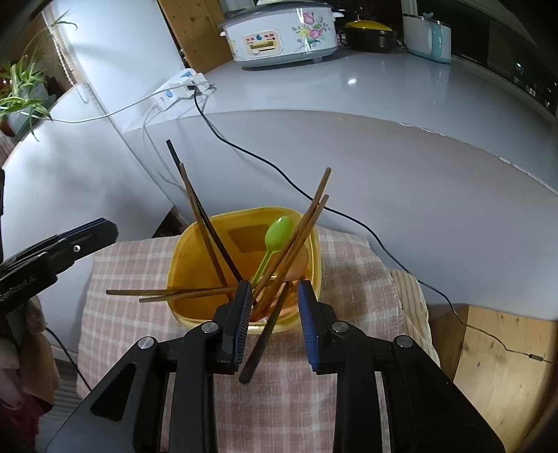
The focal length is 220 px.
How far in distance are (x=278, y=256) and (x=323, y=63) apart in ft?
1.36

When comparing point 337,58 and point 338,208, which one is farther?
point 337,58

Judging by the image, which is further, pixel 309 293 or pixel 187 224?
pixel 187 224

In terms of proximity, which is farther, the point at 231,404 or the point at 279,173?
the point at 279,173

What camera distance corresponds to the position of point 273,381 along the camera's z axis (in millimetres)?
228

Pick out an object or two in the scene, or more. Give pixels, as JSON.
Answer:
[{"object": "dark chopstick", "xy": [267, 335]}]

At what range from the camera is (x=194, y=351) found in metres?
0.06

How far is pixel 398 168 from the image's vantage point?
8.63 inches

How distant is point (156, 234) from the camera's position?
65.6 centimetres

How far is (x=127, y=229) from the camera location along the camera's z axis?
20.54 inches

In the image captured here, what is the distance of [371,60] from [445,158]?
1.118 feet

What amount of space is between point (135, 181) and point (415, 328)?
0.70 m

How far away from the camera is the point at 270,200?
0.41 m

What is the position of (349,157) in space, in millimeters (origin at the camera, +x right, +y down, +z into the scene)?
(92, -91, 243)

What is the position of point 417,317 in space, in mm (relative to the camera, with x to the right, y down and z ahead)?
(186, 113, 218)

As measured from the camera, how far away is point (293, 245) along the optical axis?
0.614 ft

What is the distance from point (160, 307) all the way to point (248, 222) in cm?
24.4

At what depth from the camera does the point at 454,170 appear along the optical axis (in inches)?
6.92
